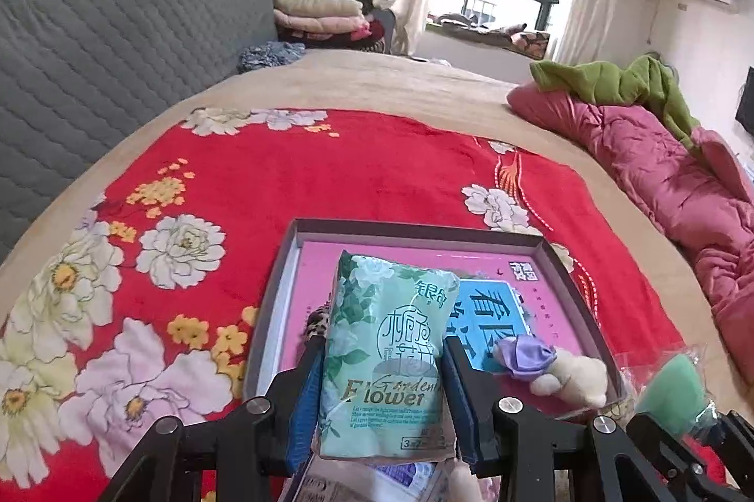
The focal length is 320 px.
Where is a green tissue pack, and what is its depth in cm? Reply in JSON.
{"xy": [383, 408], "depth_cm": 9.6}
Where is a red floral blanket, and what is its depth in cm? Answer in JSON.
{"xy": [132, 328], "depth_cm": 21.2}
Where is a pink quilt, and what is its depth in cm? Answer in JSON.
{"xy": [642, 162], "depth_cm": 63.3}
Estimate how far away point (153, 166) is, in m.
0.38
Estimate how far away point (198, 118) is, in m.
0.49
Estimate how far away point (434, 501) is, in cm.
15.3
